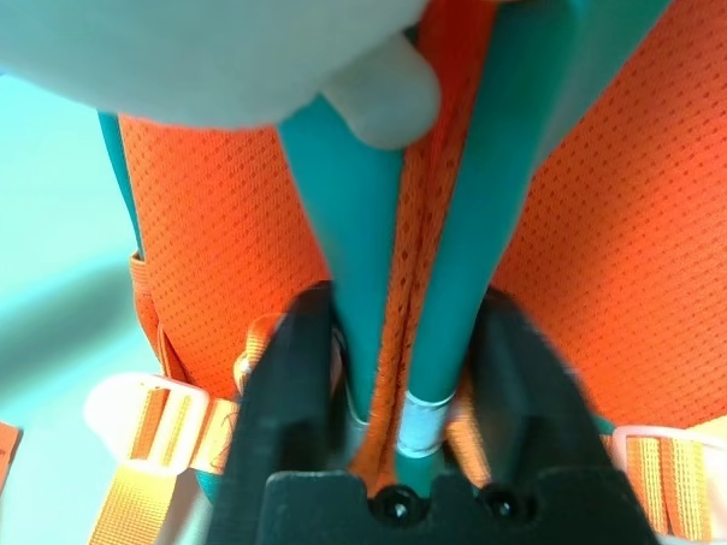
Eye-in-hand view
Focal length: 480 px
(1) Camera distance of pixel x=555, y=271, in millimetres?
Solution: Looks like 126 millimetres.
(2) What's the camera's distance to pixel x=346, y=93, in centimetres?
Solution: Approximately 7.3 centimetres.
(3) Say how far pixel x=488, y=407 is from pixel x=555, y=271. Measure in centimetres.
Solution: ~4.9 centimetres
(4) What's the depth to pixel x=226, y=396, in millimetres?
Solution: It's about 161 millimetres away.
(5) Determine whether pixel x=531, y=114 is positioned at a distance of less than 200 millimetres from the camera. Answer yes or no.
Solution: Yes
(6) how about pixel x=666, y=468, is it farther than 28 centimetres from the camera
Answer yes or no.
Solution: No
